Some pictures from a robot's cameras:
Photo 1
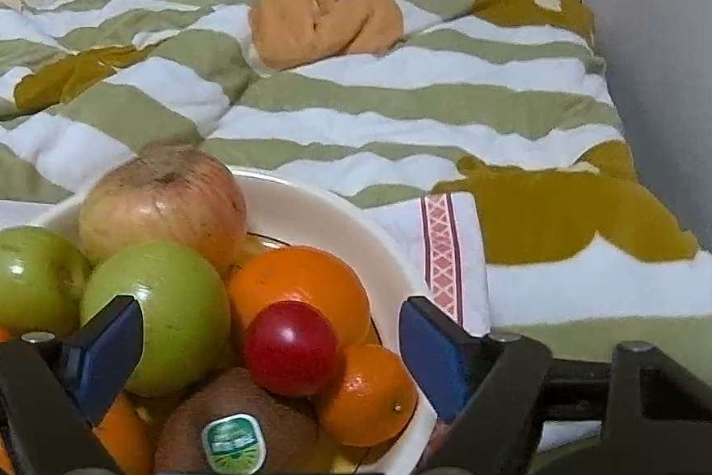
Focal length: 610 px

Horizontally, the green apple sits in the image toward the left.
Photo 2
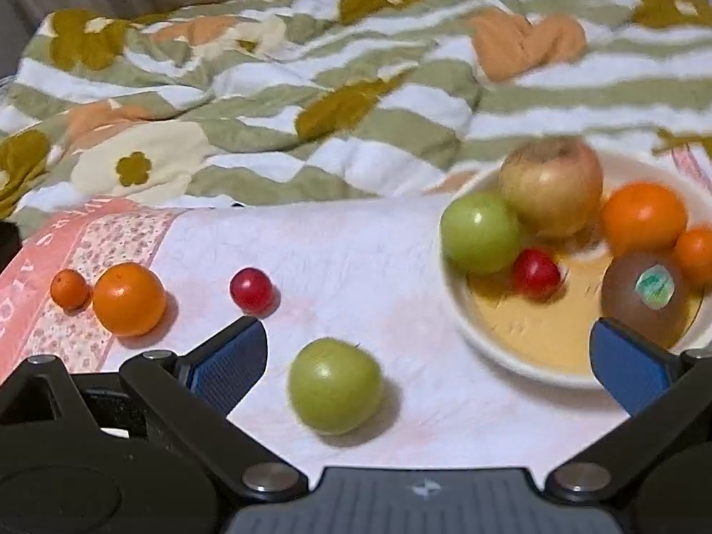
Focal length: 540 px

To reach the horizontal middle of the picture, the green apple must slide left.
